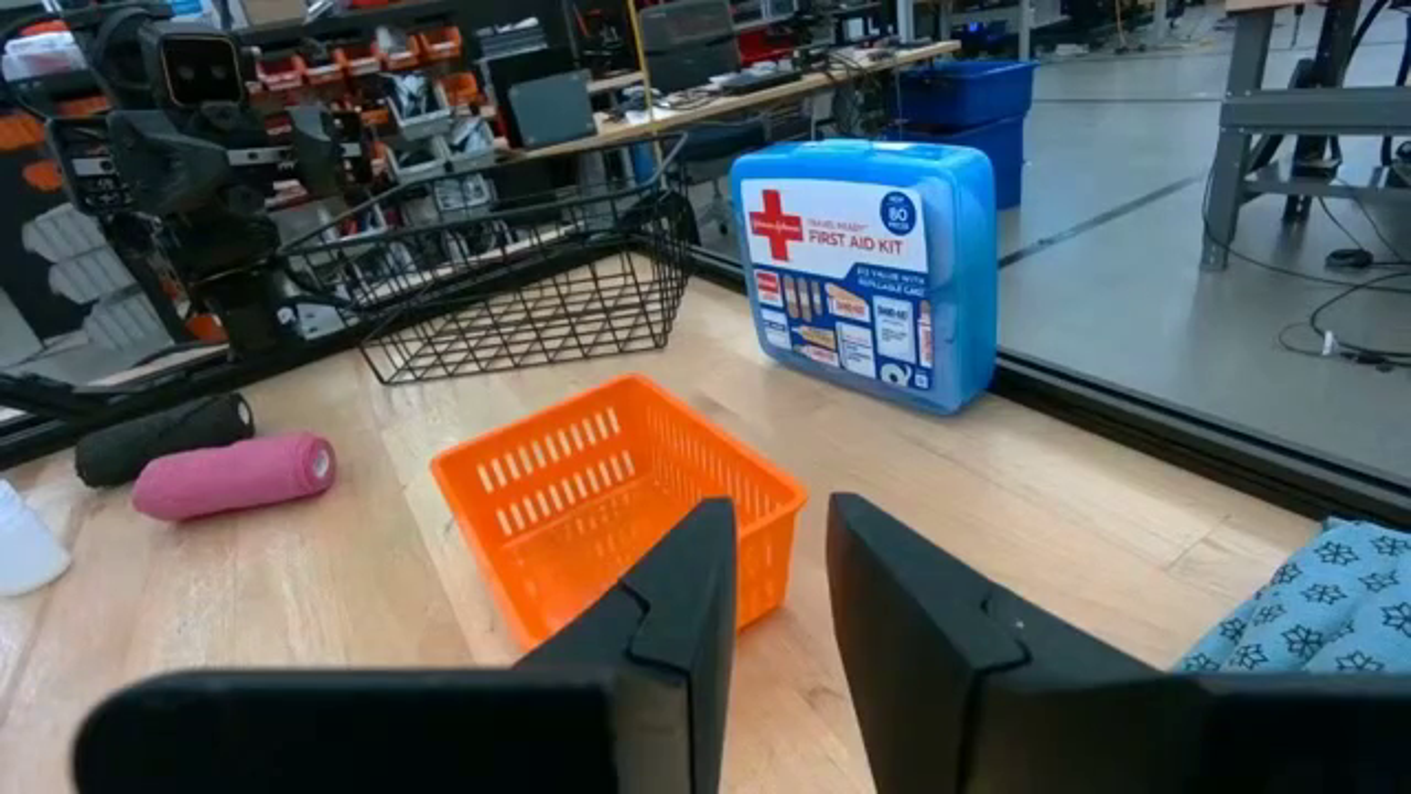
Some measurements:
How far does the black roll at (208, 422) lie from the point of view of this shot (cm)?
50.0cm
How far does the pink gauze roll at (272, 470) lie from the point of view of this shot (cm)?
42.3cm
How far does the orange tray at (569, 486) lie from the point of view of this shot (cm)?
36.5cm
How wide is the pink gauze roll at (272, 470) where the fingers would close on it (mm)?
39mm
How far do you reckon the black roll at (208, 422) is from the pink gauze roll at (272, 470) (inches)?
4.9in
